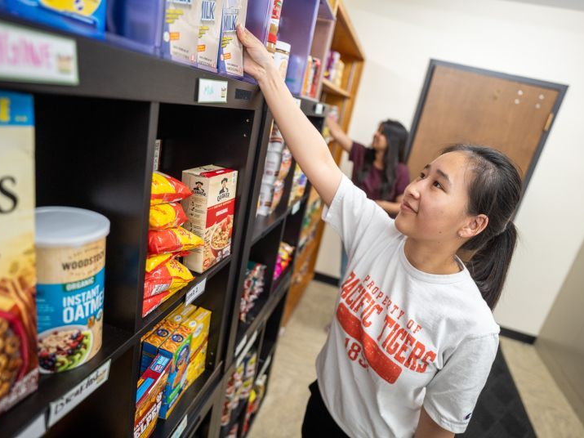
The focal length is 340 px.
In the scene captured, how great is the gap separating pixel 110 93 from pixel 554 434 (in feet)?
11.4

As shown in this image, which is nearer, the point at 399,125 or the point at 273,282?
the point at 273,282

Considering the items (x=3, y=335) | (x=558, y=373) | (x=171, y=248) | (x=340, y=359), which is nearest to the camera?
(x=3, y=335)

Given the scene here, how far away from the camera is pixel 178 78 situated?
603mm

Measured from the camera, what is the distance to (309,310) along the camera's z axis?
3476 mm

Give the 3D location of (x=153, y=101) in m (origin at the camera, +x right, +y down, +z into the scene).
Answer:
(-0.23, -0.19, 0.57)

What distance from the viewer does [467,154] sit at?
0.99 meters

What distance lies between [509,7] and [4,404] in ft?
13.1

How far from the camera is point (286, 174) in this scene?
5.17ft

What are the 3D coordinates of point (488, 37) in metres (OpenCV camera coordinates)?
(1.80, -1.66, 3.05)

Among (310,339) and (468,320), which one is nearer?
(468,320)

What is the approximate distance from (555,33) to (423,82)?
44.5 inches

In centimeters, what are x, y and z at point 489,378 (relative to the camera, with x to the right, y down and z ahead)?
(172, 139, 291)

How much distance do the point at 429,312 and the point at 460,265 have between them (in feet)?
0.66

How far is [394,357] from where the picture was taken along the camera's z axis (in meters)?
1.01

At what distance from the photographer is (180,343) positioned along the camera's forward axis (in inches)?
38.4

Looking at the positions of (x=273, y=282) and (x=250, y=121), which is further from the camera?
(x=273, y=282)

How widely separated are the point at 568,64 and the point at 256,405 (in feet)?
12.4

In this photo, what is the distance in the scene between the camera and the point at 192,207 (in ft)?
3.01

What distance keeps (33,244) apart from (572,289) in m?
4.20

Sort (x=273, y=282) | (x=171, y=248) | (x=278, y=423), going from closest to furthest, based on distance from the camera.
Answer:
1. (x=171, y=248)
2. (x=273, y=282)
3. (x=278, y=423)

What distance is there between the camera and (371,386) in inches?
43.2

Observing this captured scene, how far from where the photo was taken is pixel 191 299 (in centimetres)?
89
